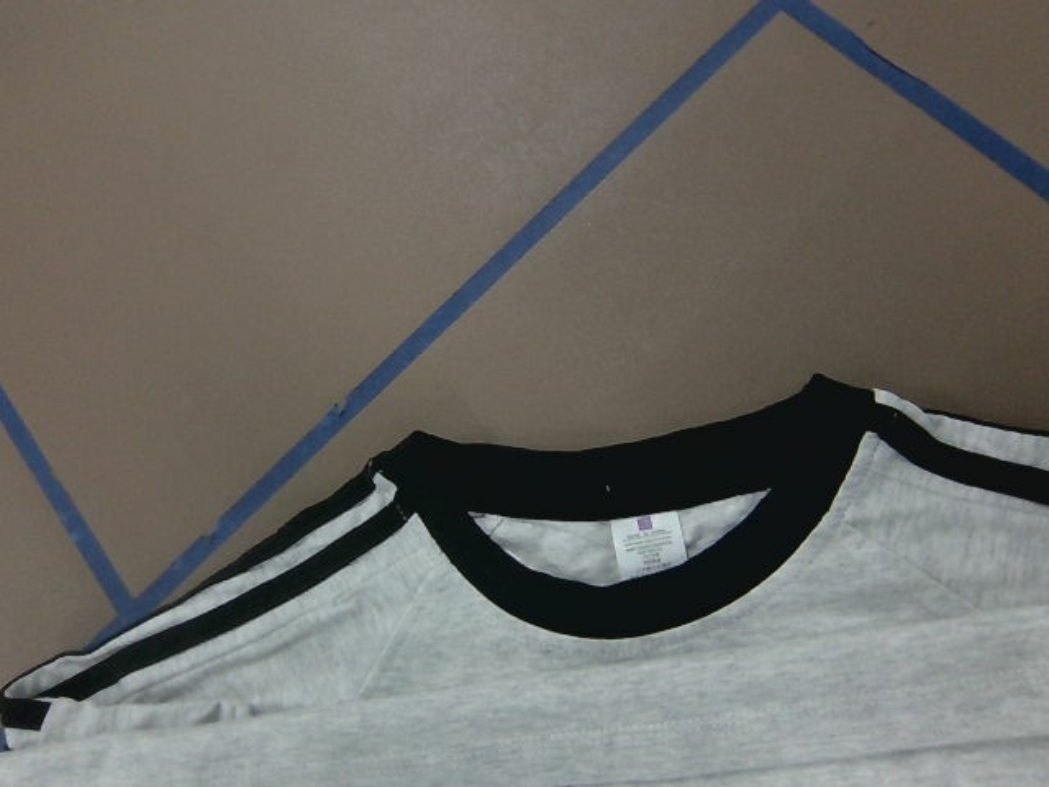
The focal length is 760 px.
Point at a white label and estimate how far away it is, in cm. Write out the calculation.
Location: (649, 545)
Edges: (615, 551), (682, 536)
Size in the image = sqrt((682 - 615)^2 + (551 - 536)^2) = 69 px
Physical size: about 2.6 cm
Distance from the camera = focal length * physical size / size in the image = 760 * 2.6 / 69 = 28.6 cm
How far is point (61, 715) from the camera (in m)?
0.329
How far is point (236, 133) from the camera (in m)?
0.380
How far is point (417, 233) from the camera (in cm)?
34.3
